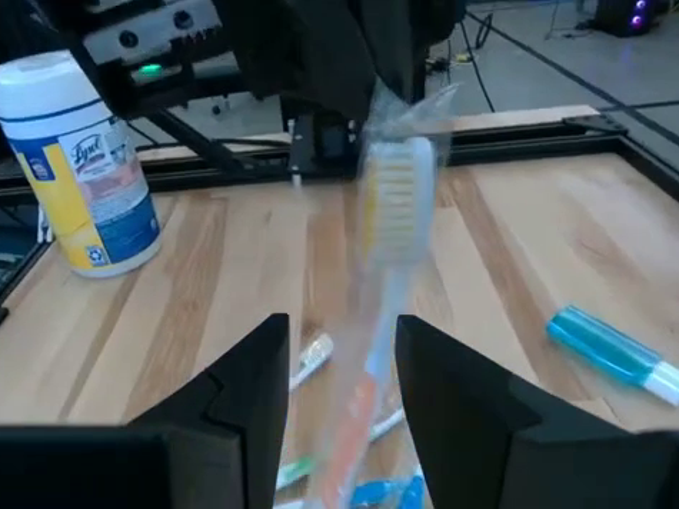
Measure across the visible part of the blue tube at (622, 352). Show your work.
True size ≈ 3.1 cm
Edges: (609, 376), (631, 338)
Size in the image = √((631 - 609)² + (376 - 338)²) = 44 px
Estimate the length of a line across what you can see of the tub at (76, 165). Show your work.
True size ≈ 10.4 cm
Edges: (29, 183), (131, 139)
Size in the image = √((131 - 29)² + (183 - 139)²) = 111 px
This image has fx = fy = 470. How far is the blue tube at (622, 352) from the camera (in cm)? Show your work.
Distance from the camera = focal length · true size / size in the image = 470 · 3.1 / 44 = 33.1 cm
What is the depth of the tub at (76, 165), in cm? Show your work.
Distance from the camera = focal length · true size / size in the image = 470 · 10.4 / 111 = 44.0 cm
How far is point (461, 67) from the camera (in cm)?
384.6
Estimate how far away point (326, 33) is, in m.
0.112
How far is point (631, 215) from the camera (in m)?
0.486
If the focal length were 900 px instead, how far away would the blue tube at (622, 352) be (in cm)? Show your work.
Distance from the camera = focal length · true size / size in the image = 900 · 3.1 / 44 = 63.4 cm
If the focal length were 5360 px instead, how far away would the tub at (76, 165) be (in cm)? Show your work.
Distance from the camera = focal length · true size / size in the image = 5360 · 10.4 / 111 = 502.2 cm
